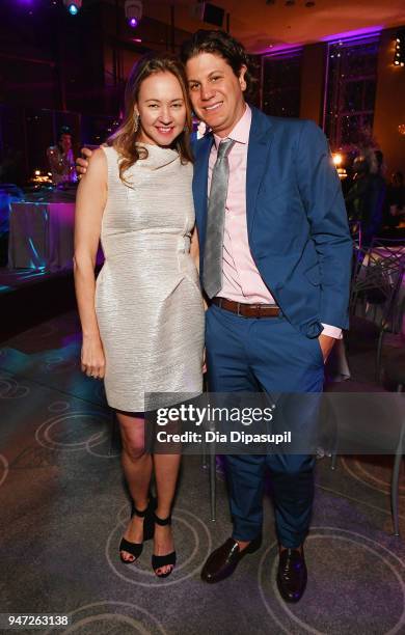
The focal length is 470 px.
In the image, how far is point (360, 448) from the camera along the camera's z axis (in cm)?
167

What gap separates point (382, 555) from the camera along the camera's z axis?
1.75m

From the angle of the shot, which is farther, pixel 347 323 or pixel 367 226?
pixel 367 226

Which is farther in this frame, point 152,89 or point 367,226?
point 367,226

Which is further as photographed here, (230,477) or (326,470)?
(326,470)

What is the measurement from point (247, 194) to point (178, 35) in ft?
36.9

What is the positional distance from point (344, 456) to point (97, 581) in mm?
1328

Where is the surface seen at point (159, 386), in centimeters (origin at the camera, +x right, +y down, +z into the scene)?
(-14, 22, 152)

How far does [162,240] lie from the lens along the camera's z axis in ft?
4.76

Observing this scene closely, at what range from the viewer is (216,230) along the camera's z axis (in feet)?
4.78

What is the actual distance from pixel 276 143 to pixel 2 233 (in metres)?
5.67

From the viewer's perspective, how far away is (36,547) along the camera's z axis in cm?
179

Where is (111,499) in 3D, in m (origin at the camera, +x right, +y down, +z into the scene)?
(-0.40, 0.79, 2.06)

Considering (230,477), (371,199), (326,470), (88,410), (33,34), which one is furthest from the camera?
(33,34)

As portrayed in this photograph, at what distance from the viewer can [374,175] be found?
18.4 ft

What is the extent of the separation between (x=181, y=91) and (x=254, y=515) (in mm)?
1435

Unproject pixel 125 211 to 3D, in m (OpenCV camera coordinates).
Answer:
(-0.23, -0.32, 1.41)

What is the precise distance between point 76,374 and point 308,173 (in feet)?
8.00

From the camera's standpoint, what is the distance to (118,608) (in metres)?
1.53

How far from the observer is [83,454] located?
2385 mm

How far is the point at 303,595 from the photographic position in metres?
1.59

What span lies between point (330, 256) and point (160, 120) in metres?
0.65

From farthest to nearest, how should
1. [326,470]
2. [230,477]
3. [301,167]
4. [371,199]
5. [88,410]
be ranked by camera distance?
[371,199] > [88,410] > [326,470] > [230,477] > [301,167]
